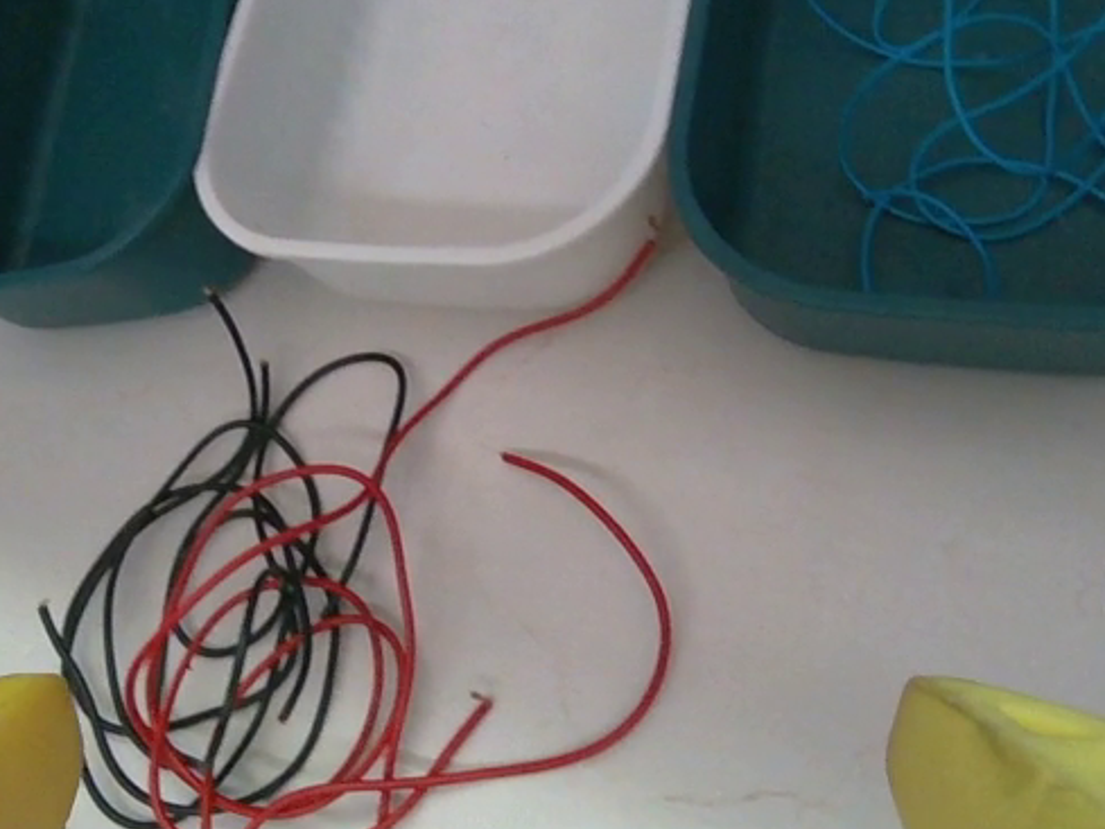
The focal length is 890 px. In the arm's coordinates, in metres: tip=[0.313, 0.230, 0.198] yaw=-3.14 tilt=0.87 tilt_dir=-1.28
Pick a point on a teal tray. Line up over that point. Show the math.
Teal tray: pixel (771, 213)
Spot straight below the gripper: (685, 734)
Offset right in the picture: about 0.041 m
Offset up in the picture: about 0.163 m
Picture right, in the arm's axes = (cos(yaw), sin(yaw)) = (cos(-3.14), sin(-3.14)) = (-1.000, -0.002)
Picture up, in the arm's axes = (-sin(yaw), cos(yaw)) = (0.002, -1.000)
Move = offset right * picture right + offset up * picture up = 0.041 * (-1.000, -0.002) + 0.163 * (0.002, -1.000) = (-0.041, -0.163) m
Goal = tip + move = (0.313, 0.230) + (-0.041, -0.163) = (0.272, 0.067) m
Length of the move = sqrt((-0.041)^2 + (-0.163)^2) = 0.168 m
Lined up to begin with (within 0.02 m)? 0.168 >= 0.02, so no
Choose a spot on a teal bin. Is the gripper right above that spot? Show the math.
Teal bin: pixel (37, 202)
Spot straight below the gripper: (685, 734)
Offset right in the picture: about -0.285 m
Offset up in the picture: about 0.234 m
Picture right, in the arm's axes = (cos(yaw), sin(yaw)) = (cos(-3.14), sin(-3.14)) = (-1.000, -0.002)
Picture up, in the arm's axes = (-sin(yaw), cos(yaw)) = (0.002, -1.000)
Move = offset right * picture right + offset up * picture up = -0.285 * (-1.000, -0.002) + 0.234 * (0.002, -1.000) = (0.285, -0.233) m
Goal = tip + move = (0.313, 0.230) + (0.285, -0.233) = (0.598, -0.003) m
Length of the move = sqrt(0.285^2 + (-0.233)^2) = 0.368 m
Lined up (within 0.02 m)? 0.368 >= 0.02, so no
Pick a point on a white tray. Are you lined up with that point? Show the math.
White tray: pixel (439, 129)
Spot straight below the gripper: (685, 734)
Offset right in the picture: about -0.079 m
Offset up in the picture: about 0.226 m
Picture right, in the arm's axes = (cos(yaw), sin(yaw)) = (cos(-3.14), sin(-3.14)) = (-1.000, -0.002)
Picture up, in the arm's axes = (-sin(yaw), cos(yaw)) = (0.002, -1.000)
Move = offset right * picture right + offset up * picture up = -0.079 * (-1.000, -0.002) + 0.226 * (0.002, -1.000) = (0.079, -0.226) m
Goal = tip + move = (0.313, 0.230) + (0.079, -0.226) = (0.392, 0.004) m
Length of the move = sqrt(0.079^2 + (-0.226)^2) = 0.239 m
Lined up (within 0.02 m)? 0.239 >= 0.02, so no
